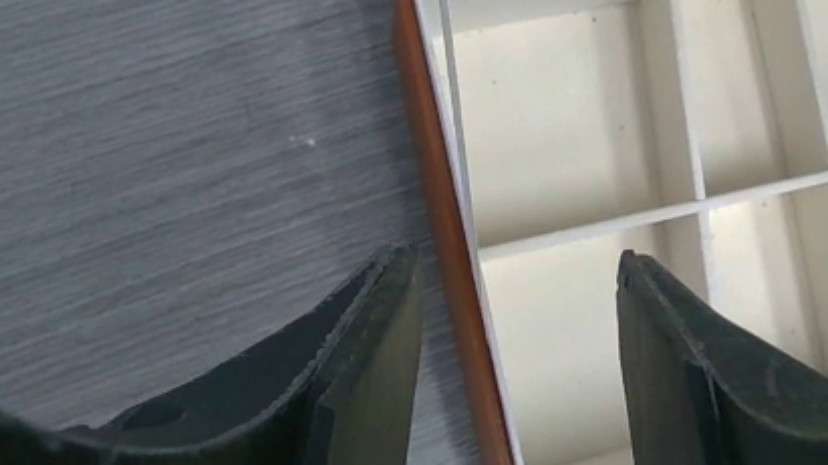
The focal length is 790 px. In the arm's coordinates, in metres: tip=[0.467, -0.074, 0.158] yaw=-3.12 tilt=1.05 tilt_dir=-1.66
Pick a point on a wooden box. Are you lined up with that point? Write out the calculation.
Wooden box: at (728, 35)
Spot straight below the gripper: (471, 279)
Error right in the picture ≈ 0.107 m
Error up in the picture ≈ 0.097 m
Picture right, in the arm's axes = (cos(yaw), sin(yaw)) = (cos(-3.12), sin(-3.12)) = (-1.000, -0.022)
Picture up, in the arm's axes = (-sin(yaw), cos(yaw)) = (0.022, -1.000)
Move = error right · picture right + error up · picture up = 0.107 · (-1.000, -0.022) + 0.097 · (0.022, -1.000) = (-0.105, -0.099) m
New position = tip + move = (0.467, -0.074) + (-0.105, -0.099) = (0.362, -0.173) m
Length of the move = √((-0.105)² + (-0.099)²) = 0.144 m
Lined up (within 0.02 m)? 0.144 ≥ 0.02, so no
